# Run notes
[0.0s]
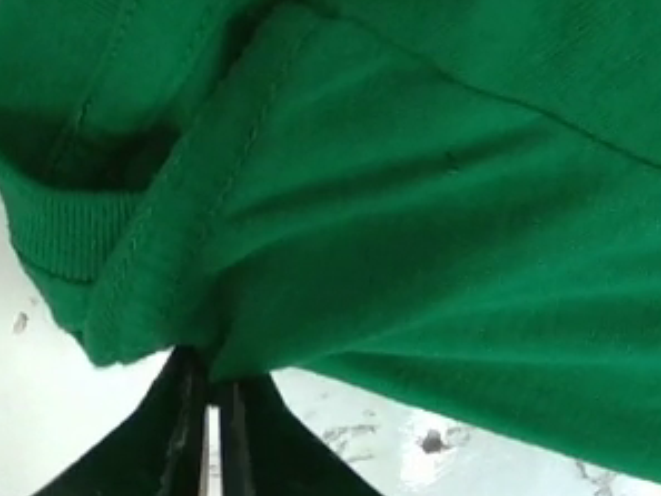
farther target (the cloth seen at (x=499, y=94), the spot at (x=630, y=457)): The spot at (x=630, y=457).
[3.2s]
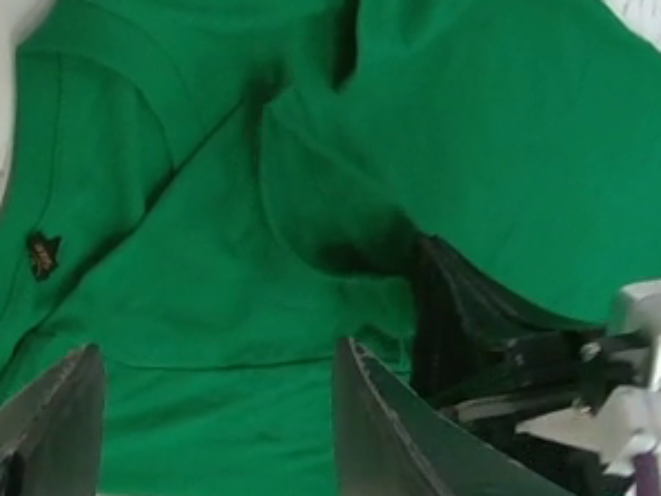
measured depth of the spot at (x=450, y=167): 471 mm.
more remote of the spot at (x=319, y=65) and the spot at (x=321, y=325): The spot at (x=321, y=325).
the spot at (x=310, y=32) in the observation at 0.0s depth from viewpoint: 103 mm.
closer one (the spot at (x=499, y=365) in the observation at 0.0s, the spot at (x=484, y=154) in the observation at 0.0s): The spot at (x=484, y=154) in the observation at 0.0s.
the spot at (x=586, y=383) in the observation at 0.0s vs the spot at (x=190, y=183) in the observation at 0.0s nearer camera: The spot at (x=190, y=183) in the observation at 0.0s.
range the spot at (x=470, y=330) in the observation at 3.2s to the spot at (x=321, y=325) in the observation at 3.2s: 106 mm.
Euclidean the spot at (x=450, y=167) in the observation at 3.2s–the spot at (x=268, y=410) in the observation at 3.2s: 159 mm.
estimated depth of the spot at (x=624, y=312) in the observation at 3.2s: 274 mm.
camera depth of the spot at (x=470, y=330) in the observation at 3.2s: 350 mm.
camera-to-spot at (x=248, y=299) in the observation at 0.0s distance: 124 mm.
